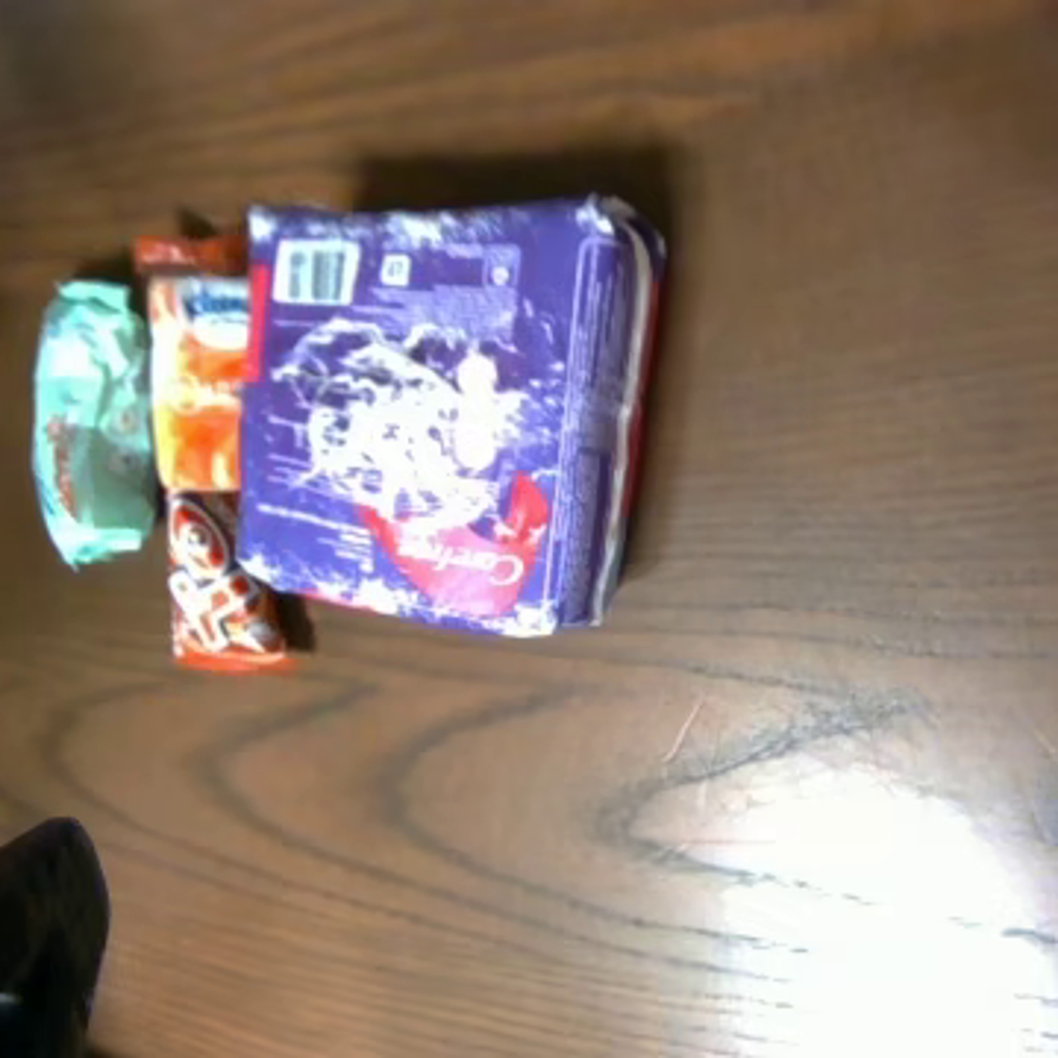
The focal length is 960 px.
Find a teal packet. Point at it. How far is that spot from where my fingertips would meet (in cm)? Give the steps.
Where the fingertips would meet: at (553, 875), depth ≈ 9.5 cm
Teal packet: at (89, 442), depth ≈ 37.6 cm
Forward = object depth - fingertip depth = 37.6 - 9.5 = 28.1 cm
Right of the fingertips ≈ -18.4 cm
Down from the fingertips ≈ -6.8 cm
Distance = √(forward² + right² + down²) = √(28.1² + (-18.4)² + (-6.8)²) = 34.3 cm
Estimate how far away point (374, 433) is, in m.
0.276
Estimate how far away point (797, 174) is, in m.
0.276
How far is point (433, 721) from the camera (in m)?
0.353
